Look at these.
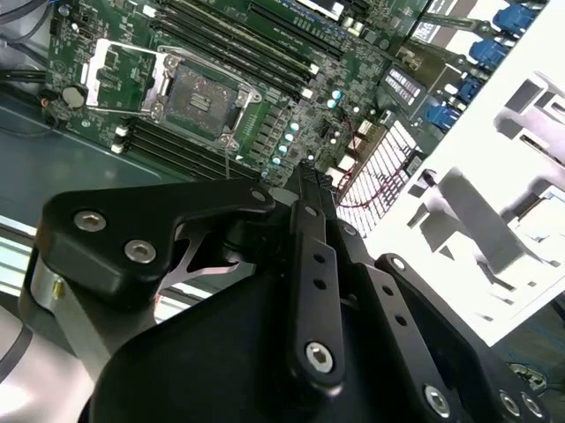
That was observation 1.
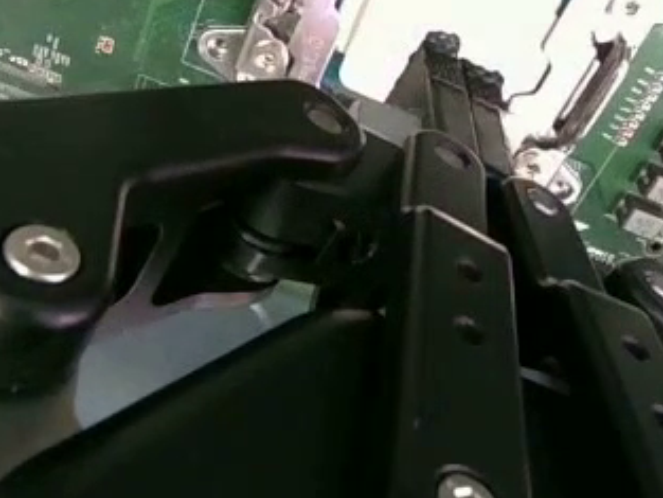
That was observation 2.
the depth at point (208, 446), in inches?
2.7 inches
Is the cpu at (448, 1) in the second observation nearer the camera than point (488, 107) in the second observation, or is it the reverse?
point (488, 107) in the second observation
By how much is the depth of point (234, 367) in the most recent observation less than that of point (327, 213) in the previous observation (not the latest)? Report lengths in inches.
2.2 inches
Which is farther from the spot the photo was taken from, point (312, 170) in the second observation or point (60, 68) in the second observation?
point (60, 68) in the second observation
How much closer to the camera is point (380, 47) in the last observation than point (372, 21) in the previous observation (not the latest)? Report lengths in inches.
4.2 inches
